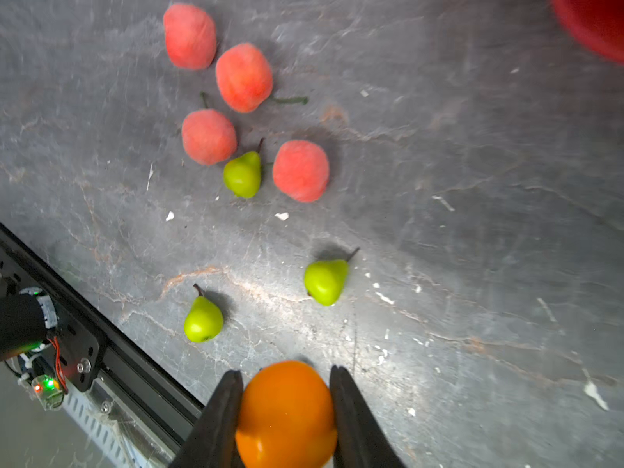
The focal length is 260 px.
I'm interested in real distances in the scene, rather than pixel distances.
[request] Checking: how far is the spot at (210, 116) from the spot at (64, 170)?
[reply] roughly 0.230 meters
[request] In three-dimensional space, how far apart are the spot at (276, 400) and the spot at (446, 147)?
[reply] roughly 0.179 meters
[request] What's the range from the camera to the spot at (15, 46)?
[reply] roughly 0.287 meters
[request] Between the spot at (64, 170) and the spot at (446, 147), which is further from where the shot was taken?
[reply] the spot at (64, 170)
